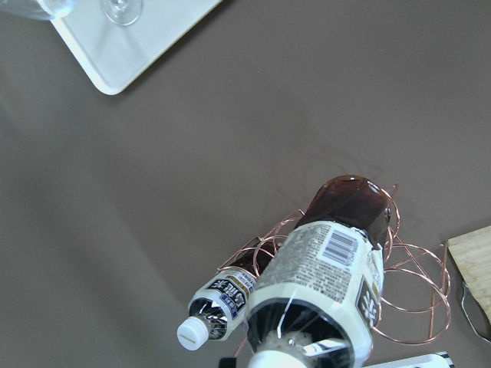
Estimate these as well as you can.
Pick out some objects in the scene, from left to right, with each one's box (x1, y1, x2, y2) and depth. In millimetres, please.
1. white tray: [51, 0, 221, 95], 520 mm
2. small dark bottle: [177, 239, 275, 350], 373 mm
3. copper wire rack: [217, 185, 450, 345], 473 mm
4. small dark bottle: [246, 176, 390, 368], 158 mm
5. wooden board: [448, 226, 491, 320], 433 mm

